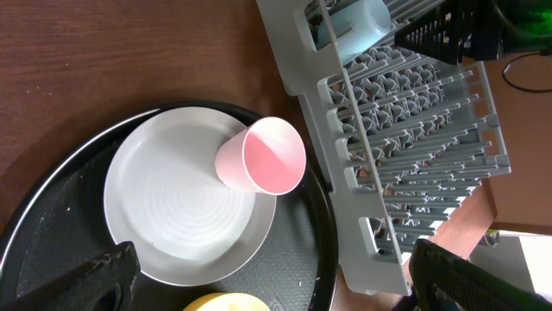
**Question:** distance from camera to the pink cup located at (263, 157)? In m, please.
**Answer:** Its depth is about 0.323m.

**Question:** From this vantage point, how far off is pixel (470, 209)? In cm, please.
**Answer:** 71.4cm.

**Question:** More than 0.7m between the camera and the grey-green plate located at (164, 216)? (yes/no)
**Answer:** No

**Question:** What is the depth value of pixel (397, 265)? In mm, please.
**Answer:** Its depth is about 351mm.

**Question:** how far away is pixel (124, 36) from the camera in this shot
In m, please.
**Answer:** Maybe 0.297m.

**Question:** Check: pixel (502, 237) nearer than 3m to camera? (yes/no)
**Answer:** Yes

